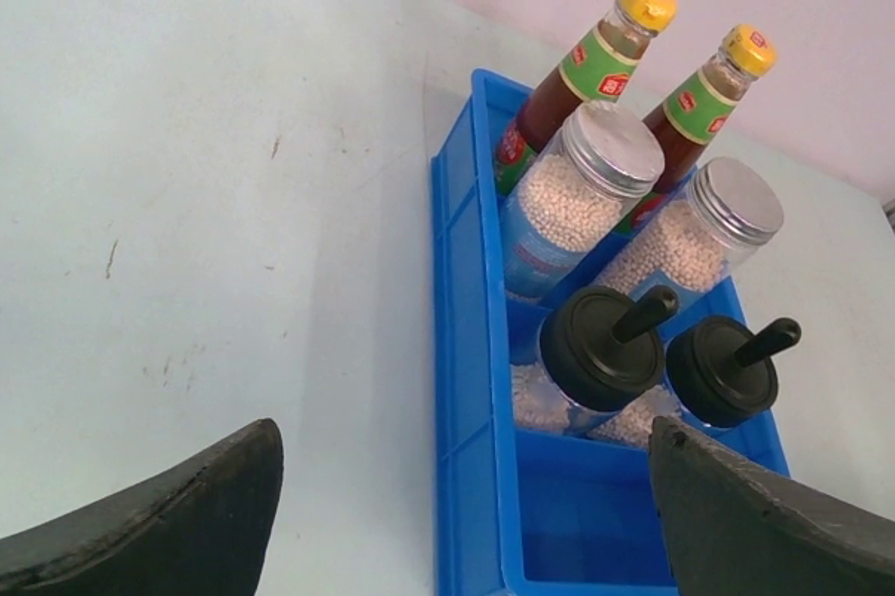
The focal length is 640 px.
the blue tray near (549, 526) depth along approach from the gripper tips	8 centimetres.
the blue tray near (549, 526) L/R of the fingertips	Right.
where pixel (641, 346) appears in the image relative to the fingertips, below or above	Above.
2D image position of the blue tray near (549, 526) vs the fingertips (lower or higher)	Lower.
